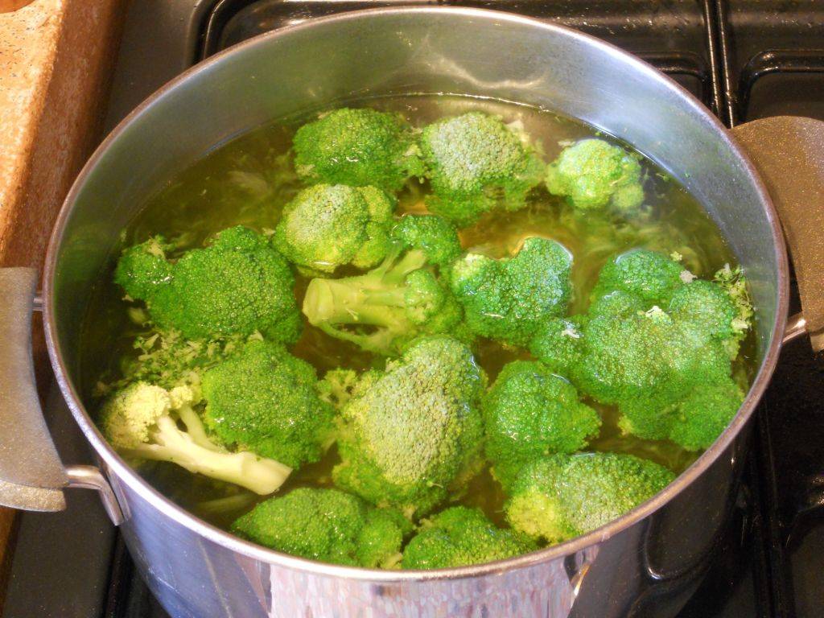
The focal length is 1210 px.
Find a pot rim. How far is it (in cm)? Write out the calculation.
Location: (441, 572)
Opposite edges: (55, 364), (787, 289)
Apparent span = √((787 − 55)² + (364 − 289)²) = 736 px
Actual span ≈ 24.6 cm
Depth = focal length × actual span ÷ apparent span = 1210 × 24.6 ÷ 736 = 40.4 cm
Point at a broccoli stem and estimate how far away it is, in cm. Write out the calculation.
Location: (210, 455)
Opposite edges: (123, 451), (284, 480)
Apparent span = √((284 − 123)² + (480 − 451)²) = 164 px
Actual span ≈ 6.4 cm
Depth = focal length × actual span ÷ apparent span = 1210 × 6.4 ÷ 164 = 47.2 cm
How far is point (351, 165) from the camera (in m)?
0.544
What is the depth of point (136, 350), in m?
0.500
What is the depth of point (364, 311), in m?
0.511
